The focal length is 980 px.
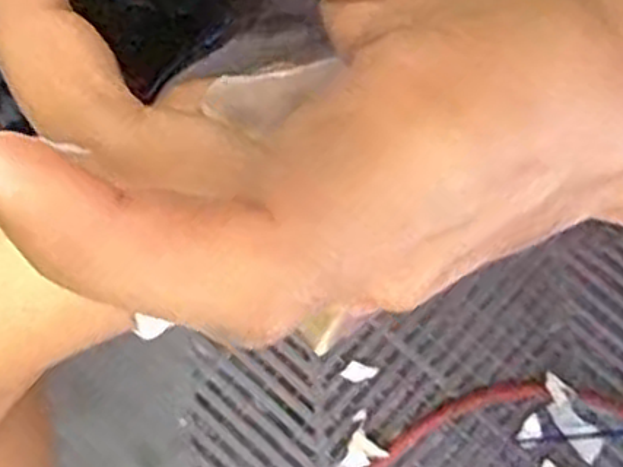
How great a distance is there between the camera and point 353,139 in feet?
0.44

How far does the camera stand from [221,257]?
0.394ft

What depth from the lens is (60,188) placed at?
4.72 inches

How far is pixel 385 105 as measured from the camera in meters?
0.14

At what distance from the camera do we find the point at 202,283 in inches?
4.70
